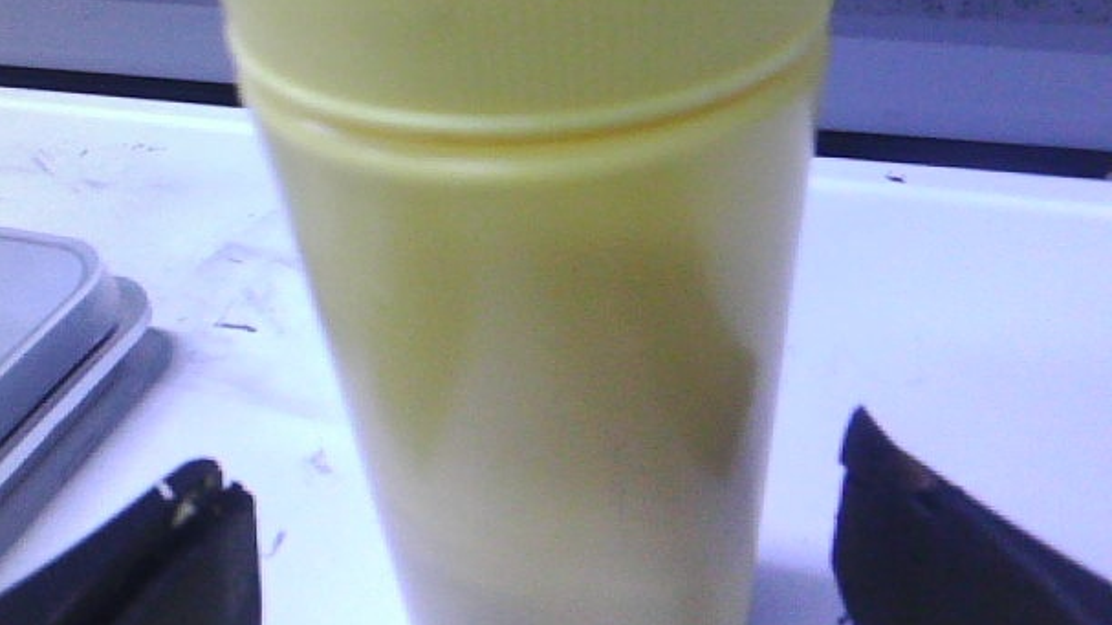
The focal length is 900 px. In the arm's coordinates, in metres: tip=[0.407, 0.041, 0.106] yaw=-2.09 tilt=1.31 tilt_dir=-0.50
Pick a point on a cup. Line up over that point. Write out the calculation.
Cup: at (532, 70)
Spot straight below the gripper: (543, 516)
Gap right in the image ≈ 0.002 m
Gap up in the image ≈ -0.002 m
Image right, in the arm's axes = (cos(yaw), sin(yaw)) = (cos(-2.09), sin(-2.09)) = (-0.496, -0.868)
Image up, in the arm's axes = (-sin(yaw), cos(yaw)) = (0.868, -0.496)
Move = gap right × image right + gap up × image up = 0.002 × (-0.496, -0.868) + (-0.002) × (0.868, -0.496) = (-0.003, -0.001) m
Goal = tip + move = (0.407, 0.041) + (-0.003, -0.001) = (0.404, 0.040) m
Length of the move = √((-0.003)² + (-0.001)²) = 0.003 m
Lined up before moving (within 0.02 m)? 0.003 < 0.02, so yes
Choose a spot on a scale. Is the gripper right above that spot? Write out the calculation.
Scale: at (52, 352)
Spot straight below the gripper: (543, 516)
Gap right in the image ≈ -0.128 m
Gap up in the image ≈ 0.102 m
Image right, in the arm's axes = (cos(yaw), sin(yaw)) = (cos(-2.09), sin(-2.09)) = (-0.496, -0.868)
Image up, in the arm's axes = (-sin(yaw), cos(yaw)) = (0.868, -0.496)
Move = gap right × image right + gap up × image up = -0.128 × (-0.496, -0.868) + 0.102 × (0.868, -0.496) = (0.152, 0.061) m
Goal = tip + move = (0.407, 0.041) + (0.152, 0.061) = (0.559, 0.102) m
Length of the move = √(0.152² + 0.061²) = 0.164 m
Lined up (within 0.02 m)? 0.164 ≥ 0.02, so no
